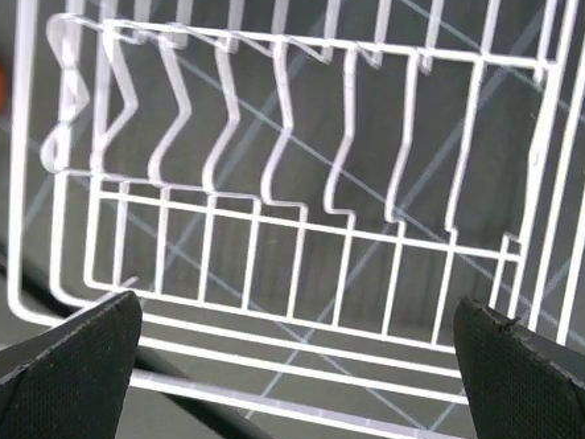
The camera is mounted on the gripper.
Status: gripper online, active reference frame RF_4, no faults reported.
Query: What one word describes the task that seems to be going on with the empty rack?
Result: Dishwashing
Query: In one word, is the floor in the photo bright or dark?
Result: Dark
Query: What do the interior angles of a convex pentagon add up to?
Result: 540 degrees
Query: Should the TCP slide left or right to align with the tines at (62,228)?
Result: left
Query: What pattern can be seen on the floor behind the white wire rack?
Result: The dark floor is crossed by pale straight lines that form a tile-like grid.
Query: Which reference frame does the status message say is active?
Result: The active reference frame is RF_4.
